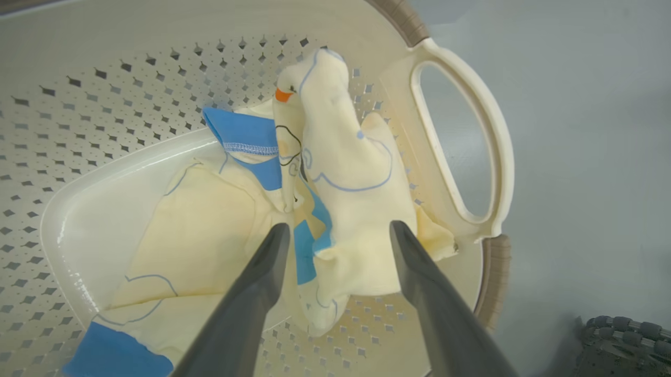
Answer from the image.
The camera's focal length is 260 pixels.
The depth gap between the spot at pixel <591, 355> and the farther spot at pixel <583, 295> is 6.1 cm.
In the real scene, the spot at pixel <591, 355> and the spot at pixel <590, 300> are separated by 9.7 cm, point to point.
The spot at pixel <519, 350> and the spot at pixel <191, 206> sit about 45.1 cm from each other.
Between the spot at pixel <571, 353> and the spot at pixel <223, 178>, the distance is 54.4 cm.
